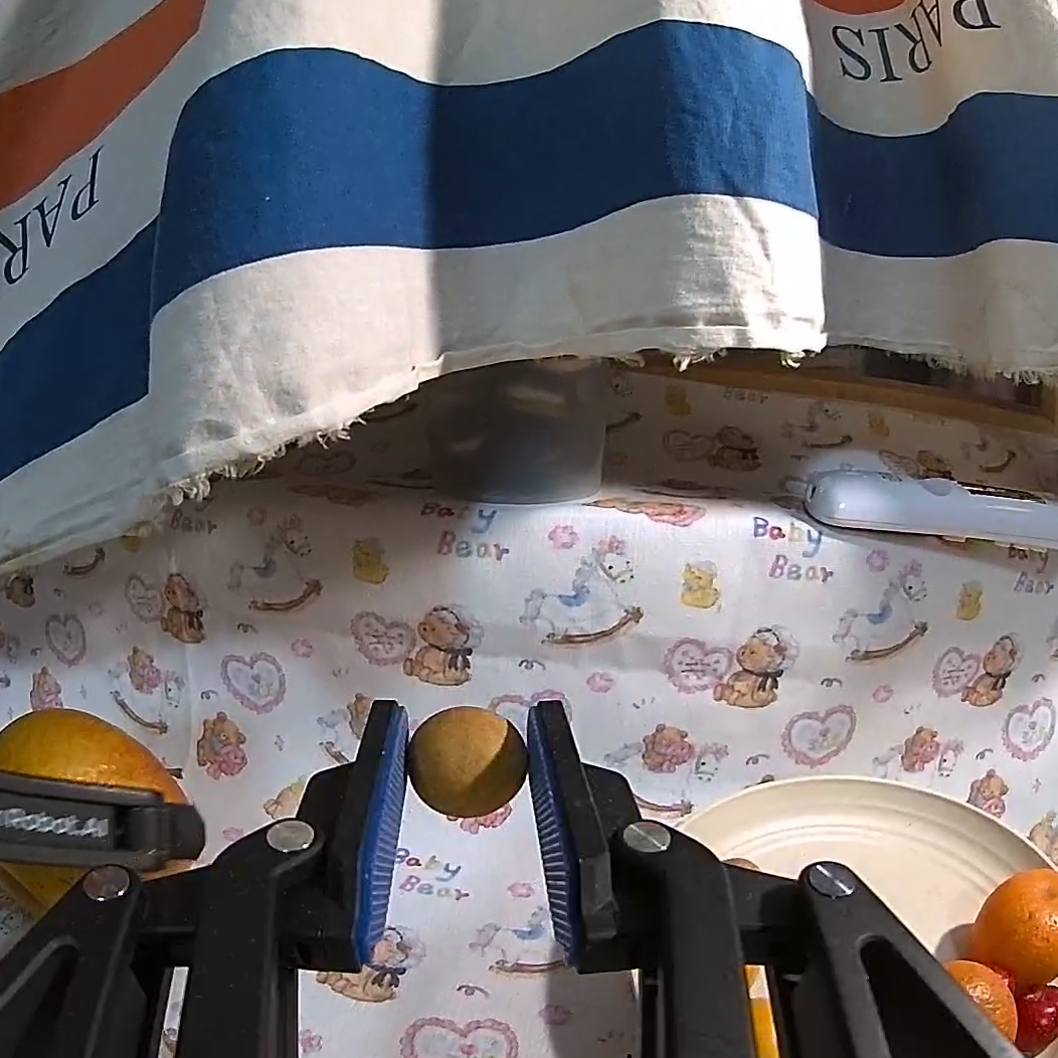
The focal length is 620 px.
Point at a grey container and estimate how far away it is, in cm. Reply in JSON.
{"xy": [518, 455], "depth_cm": 24.7}
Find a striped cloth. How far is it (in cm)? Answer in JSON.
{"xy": [468, 183], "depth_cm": 18.1}
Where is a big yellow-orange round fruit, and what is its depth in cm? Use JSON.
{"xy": [65, 761], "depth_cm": 16.3}
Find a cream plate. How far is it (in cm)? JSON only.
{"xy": [870, 817], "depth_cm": 21.9}
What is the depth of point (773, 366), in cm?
33.6
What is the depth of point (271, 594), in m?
0.26
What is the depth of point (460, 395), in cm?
24.8
